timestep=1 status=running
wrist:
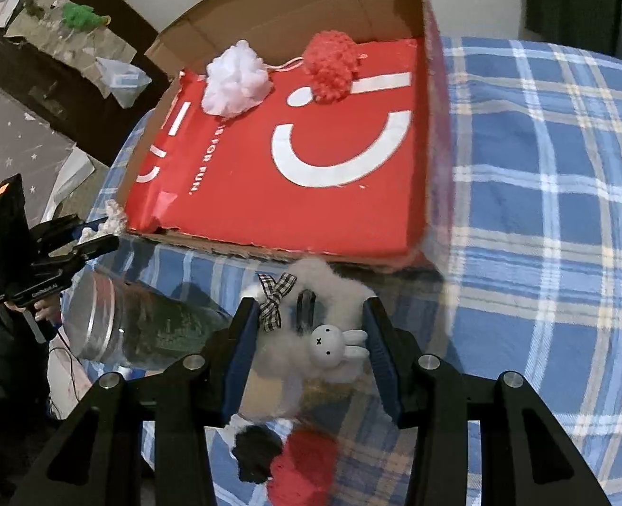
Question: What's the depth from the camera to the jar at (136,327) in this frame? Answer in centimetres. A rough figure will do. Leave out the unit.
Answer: 15

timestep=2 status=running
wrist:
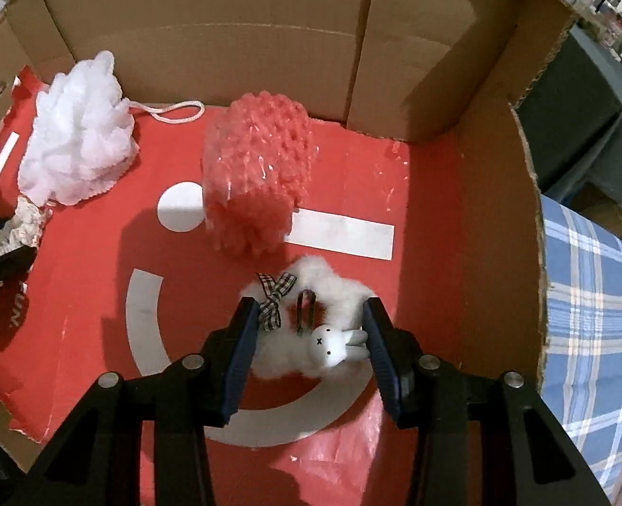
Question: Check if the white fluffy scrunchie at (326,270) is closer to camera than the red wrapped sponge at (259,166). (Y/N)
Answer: N

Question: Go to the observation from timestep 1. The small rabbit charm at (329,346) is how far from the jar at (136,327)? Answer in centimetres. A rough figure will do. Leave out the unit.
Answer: 12

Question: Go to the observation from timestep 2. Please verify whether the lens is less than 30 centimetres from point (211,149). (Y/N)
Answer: Y

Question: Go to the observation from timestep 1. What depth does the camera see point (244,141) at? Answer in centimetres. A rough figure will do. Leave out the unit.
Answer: 30

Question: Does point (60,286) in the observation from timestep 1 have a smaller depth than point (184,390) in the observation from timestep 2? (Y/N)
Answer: N

